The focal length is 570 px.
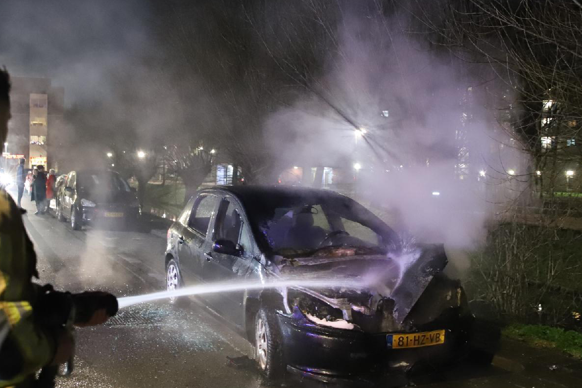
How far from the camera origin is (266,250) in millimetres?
4996

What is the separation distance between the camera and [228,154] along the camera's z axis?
47.9 ft

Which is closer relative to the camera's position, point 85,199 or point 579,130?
point 579,130

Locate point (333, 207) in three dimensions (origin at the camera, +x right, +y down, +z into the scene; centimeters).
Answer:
(42, 15, 594)

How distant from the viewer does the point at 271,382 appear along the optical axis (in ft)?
14.9

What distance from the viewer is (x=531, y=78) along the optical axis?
549 centimetres

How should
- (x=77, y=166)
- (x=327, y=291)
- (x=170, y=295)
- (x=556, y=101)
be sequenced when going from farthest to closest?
1. (x=77, y=166)
2. (x=170, y=295)
3. (x=556, y=101)
4. (x=327, y=291)

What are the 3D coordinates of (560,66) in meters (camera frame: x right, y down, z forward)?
(2.48, -1.18, 5.64)

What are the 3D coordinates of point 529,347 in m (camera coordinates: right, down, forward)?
(2.27, 1.48, 5.69)

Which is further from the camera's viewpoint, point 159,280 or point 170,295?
point 159,280

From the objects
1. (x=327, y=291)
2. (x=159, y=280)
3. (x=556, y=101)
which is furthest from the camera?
(x=159, y=280)

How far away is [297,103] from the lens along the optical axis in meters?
10.4

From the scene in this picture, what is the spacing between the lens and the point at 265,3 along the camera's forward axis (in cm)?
1096

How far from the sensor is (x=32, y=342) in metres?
1.42

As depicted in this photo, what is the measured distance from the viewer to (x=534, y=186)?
6.10 m

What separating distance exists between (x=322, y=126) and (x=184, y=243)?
4.08 meters

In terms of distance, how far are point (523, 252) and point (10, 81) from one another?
5.96 metres

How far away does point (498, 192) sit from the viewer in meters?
6.43

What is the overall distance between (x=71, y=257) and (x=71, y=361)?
892 centimetres

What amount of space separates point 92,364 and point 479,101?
4995 mm

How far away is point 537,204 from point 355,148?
3.44 meters

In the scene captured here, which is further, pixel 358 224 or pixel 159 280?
pixel 159 280

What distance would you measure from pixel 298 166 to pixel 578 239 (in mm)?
5955
